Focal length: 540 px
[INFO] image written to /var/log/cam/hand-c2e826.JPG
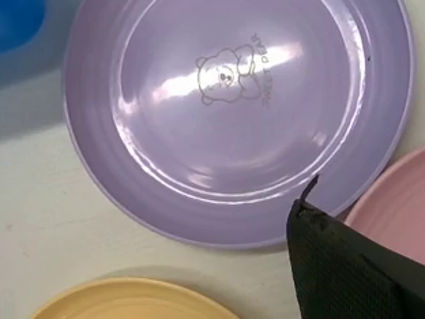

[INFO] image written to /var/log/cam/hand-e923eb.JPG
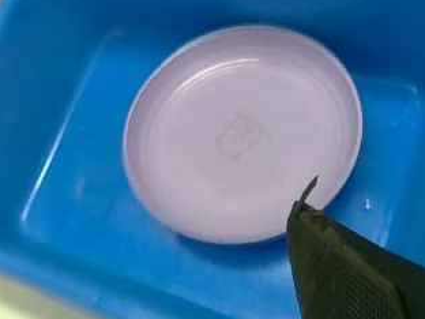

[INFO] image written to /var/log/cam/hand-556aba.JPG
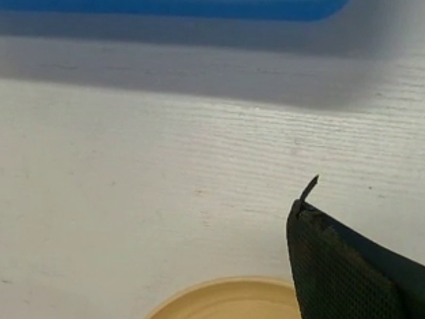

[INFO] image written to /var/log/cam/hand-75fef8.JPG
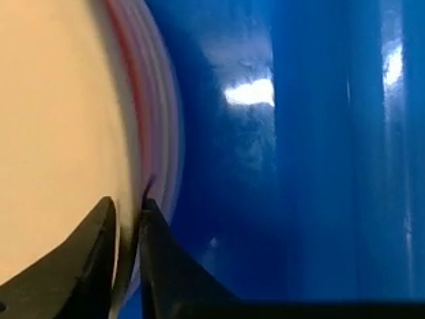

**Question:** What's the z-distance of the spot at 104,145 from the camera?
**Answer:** about 147 millimetres

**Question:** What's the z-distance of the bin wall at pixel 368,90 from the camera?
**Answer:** about 131 millimetres

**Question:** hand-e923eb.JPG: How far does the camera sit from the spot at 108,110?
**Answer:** about 530 millimetres

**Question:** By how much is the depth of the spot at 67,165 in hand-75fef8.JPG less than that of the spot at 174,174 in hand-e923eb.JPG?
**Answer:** 320 millimetres

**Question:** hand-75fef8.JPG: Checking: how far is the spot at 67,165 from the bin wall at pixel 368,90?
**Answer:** about 86 millimetres

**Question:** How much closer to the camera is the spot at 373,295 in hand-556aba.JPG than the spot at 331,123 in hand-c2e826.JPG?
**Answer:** 220 millimetres

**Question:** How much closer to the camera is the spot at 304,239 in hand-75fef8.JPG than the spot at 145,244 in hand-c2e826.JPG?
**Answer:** 101 millimetres

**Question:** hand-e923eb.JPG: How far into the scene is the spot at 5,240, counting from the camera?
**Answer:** about 475 millimetres

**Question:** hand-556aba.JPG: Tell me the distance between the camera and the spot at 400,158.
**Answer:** about 341 millimetres

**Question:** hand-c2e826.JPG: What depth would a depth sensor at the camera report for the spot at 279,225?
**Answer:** about 317 millimetres

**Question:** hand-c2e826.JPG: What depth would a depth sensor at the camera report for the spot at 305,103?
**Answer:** about 319 millimetres

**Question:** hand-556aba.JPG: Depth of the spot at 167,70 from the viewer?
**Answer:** about 391 millimetres

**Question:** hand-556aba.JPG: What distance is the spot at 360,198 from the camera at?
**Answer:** about 344 millimetres

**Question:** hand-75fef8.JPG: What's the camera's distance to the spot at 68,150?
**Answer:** about 153 millimetres

